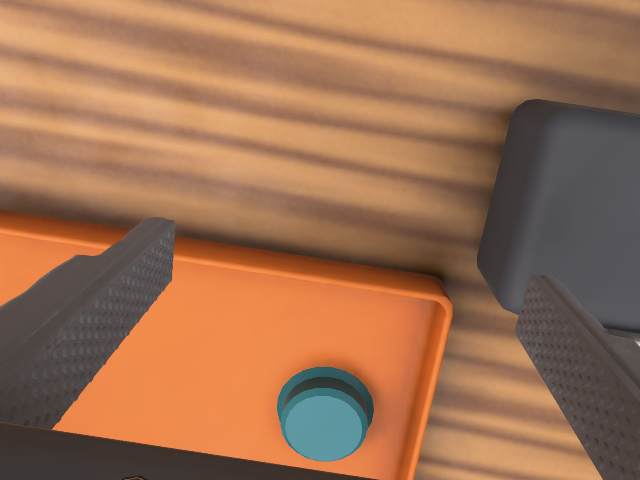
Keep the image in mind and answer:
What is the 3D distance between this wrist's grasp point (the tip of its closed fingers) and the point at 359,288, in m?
0.066

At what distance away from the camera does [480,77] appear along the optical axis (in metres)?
0.267

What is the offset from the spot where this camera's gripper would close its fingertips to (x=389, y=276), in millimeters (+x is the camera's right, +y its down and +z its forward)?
(25, 5, 76)

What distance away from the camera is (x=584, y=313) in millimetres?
172

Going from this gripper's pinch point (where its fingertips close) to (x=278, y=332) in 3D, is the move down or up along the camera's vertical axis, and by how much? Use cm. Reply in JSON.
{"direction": "down", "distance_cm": 3.7}

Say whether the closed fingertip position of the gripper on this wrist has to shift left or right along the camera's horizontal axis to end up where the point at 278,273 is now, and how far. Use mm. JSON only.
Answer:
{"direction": "left", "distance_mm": 30}

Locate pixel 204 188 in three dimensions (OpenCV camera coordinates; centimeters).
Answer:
(-6.0, -2.7, 29.1)

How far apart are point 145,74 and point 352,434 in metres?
0.215

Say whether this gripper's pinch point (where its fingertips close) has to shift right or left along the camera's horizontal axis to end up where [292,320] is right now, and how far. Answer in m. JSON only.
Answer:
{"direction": "left", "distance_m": 0.025}

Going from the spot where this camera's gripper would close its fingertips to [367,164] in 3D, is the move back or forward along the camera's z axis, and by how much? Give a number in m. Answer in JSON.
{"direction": "forward", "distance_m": 0.075}

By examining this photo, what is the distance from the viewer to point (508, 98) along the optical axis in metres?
0.269

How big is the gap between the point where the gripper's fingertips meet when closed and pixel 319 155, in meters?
0.094

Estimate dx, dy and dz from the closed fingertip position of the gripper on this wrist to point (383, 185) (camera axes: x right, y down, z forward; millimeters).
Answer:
(22, -41, 78)

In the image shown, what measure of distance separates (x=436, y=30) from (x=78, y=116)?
0.180 metres

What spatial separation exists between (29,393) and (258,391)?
219mm

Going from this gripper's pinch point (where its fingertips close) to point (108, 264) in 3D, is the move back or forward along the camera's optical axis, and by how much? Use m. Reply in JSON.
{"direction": "back", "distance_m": 0.051}

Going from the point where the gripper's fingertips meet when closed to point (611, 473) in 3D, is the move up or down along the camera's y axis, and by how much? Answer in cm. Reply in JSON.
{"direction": "down", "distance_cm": 4.2}

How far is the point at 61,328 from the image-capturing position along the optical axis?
4.85 inches

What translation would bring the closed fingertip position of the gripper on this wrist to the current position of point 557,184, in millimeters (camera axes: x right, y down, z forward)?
(83, -35, 13)

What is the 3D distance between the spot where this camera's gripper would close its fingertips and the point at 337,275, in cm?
6.7
